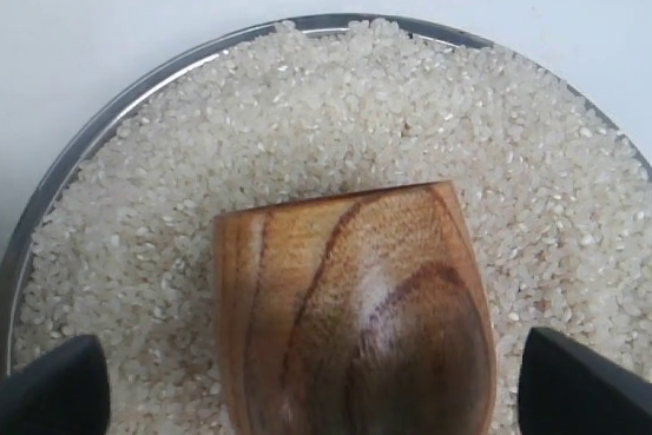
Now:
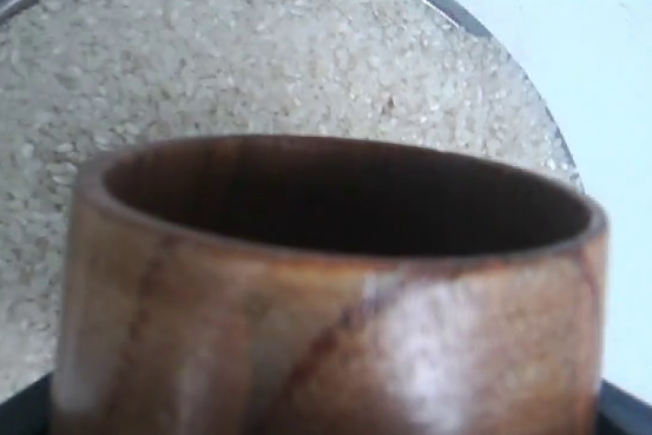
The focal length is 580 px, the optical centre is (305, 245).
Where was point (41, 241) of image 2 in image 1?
[136, 307]
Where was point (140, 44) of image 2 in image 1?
[186, 139]
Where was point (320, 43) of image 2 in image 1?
[330, 96]
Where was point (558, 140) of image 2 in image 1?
[590, 111]
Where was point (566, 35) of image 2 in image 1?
[595, 27]
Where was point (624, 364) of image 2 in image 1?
out of view
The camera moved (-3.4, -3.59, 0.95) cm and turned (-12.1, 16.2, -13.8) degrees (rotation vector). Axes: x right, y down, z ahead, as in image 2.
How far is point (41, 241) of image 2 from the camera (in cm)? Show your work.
Same point in image 1: (136, 307)
Lens distortion: small
Corrected for the turn = (136, 307) rotated by (12.1, -16.2, 13.8) degrees = (-61, 114)
Parallax in y = 114 - 241 = -127 px
Pixels from centre = 114 - 245 = -131 px
Depth = (focal length * move down - pixels from centre * move ahead) / parallax = (580 * (-3.59) - (-131) * 0.95) / (-127) = (-2082.2 - (-124.45)) / (-127) = -1957.75 / (-127) = 15.4 cm
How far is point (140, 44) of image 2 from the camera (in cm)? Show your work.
Same point in image 1: (186, 139)
Lens distortion: small
Corrected for the turn = (186, 139) rotated by (12.1, -16.2, 13.8) degrees = (36, -66)
Parallax in y = -66 - 44 = -110 px
Pixels from centre = -66 - 245 = -311 px
Depth = (focal length * move down - pixels from centre * move ahead) / parallax = (580 * (-3.59) - (-311) * 0.95) / (-110) = (-2082.2 - (-295.45)) / (-110) = -1786.75 / (-110) = 16.2 cm
